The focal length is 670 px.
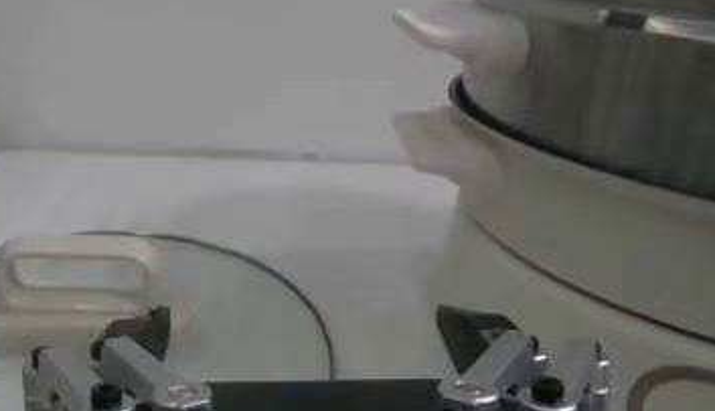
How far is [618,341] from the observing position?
281 mm

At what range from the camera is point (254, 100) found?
2.177ft

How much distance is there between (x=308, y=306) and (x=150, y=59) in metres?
0.34

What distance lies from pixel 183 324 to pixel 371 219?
0.22 meters

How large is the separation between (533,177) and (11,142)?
564mm

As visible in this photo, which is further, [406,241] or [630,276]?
[406,241]

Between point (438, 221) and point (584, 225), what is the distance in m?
0.30

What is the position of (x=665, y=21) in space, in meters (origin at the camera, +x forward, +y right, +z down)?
(0.242, 0.106, -0.064)

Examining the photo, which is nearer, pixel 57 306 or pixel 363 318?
pixel 57 306

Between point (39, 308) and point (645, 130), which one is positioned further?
point (39, 308)

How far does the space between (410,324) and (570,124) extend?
0.20 metres

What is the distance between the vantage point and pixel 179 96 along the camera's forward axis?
653 mm

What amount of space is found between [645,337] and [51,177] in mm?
507

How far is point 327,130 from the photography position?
0.69m

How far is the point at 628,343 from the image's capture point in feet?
0.92

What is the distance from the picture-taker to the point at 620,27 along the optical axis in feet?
0.82

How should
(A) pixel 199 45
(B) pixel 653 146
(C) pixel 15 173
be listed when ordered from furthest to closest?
(A) pixel 199 45 > (C) pixel 15 173 > (B) pixel 653 146

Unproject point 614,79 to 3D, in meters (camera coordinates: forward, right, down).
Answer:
(0.257, 0.094, -0.047)

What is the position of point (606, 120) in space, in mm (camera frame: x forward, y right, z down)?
(264, 93, -33)

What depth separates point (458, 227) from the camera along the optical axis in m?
0.36

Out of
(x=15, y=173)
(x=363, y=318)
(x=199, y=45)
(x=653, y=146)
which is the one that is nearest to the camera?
(x=653, y=146)

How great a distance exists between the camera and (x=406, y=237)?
1.792 feet

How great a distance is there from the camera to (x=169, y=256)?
1.534ft
